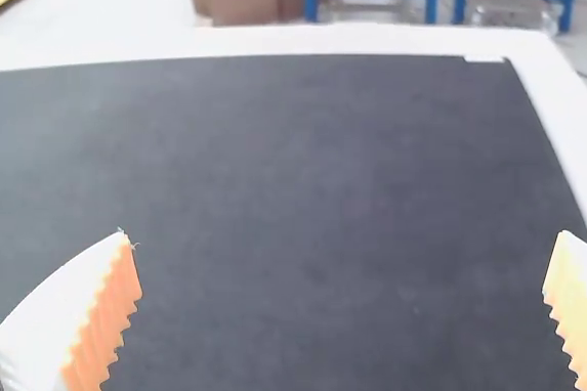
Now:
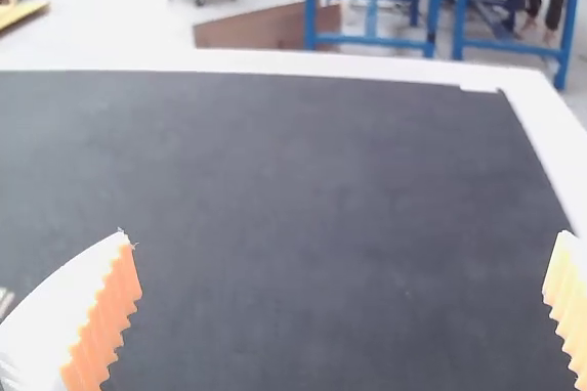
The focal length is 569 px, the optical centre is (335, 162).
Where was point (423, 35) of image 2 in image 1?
out of view
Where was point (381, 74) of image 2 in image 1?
[383, 46]
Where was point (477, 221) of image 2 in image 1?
[488, 220]
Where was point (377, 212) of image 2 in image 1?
[384, 215]
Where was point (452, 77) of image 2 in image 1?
[456, 46]
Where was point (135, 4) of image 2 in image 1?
out of view
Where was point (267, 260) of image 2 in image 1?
[274, 280]
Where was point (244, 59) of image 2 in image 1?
[240, 38]
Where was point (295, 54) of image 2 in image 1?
[293, 29]
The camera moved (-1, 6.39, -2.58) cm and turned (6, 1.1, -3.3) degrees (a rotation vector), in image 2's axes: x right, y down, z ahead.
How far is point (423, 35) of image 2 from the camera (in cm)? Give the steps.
Same point in image 1: out of view, so can't triangulate
Estimated depth ~ 427.5 cm
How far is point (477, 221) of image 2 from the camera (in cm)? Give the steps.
Same point in image 1: (488, 220)
Lens distortion: small
With the camera's turn undone = (488, 220) rotated by (-6, -1.1, 3.3) degrees = (473, 289)
Shift in y = 289 - 221 = 68 px
Pixels from centre = 289 - 162 = 127 px
Depth = (focal length * move down - pixels from centre * move ahead) / shift = (569 * 6.39 - 127 * (-2.58)) / 68 = (3635.91 - (-327.66)) / 68 = 3963.57 / 68 = 58.3 cm
